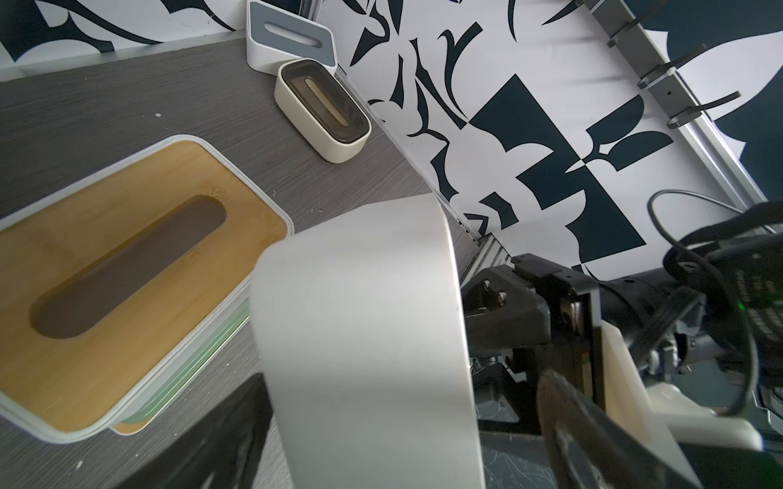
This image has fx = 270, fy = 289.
- the bamboo-lidded box at pixel (129, 257) depth estimate: 18.7 centimeters
- sideways offset of the bamboo-lidded box at pixel (129, 257) from fingertips: left 18.5 centimeters
